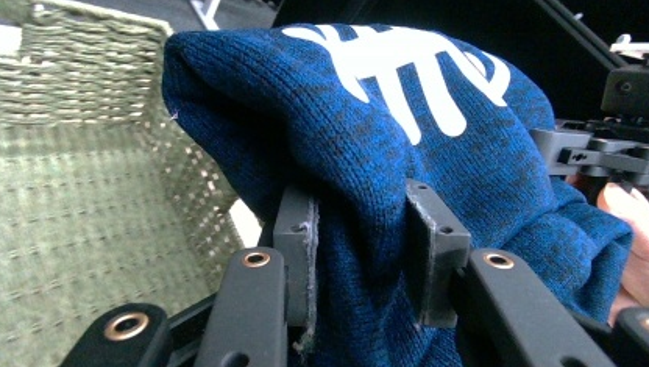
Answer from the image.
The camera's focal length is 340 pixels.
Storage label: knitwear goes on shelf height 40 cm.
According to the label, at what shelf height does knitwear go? 40 cm
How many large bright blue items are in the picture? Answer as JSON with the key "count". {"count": 1}
Give the depth of pixel (100, 66) relative to the camera. (Unit: mm) approx. 264 millimeters
Estimate how far pixel (351, 114) lies from the basket at (80, 191) in the physical scene. (Unit: mm) approx. 268 millimeters
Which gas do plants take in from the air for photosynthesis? Plants take in carbon dioxide for photosynthesis.
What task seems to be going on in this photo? Handling a knitted item near a basket
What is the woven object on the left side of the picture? A basket
